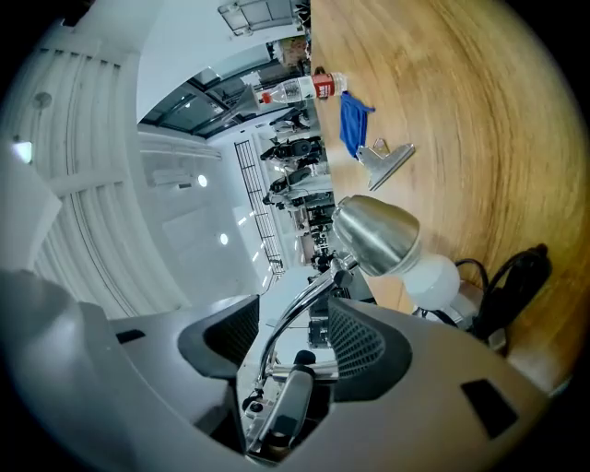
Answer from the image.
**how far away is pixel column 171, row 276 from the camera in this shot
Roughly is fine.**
The camera is 138 centimetres from pixel column 171, row 276.

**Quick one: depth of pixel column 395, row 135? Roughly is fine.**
Roughly 17 centimetres.

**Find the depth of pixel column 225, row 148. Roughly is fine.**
Estimated at 527 centimetres.

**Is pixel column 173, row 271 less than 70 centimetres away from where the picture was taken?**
no

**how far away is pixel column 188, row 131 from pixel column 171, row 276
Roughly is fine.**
Estimated: 502 centimetres.

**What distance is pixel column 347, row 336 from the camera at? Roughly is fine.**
Depth: 6 centimetres.

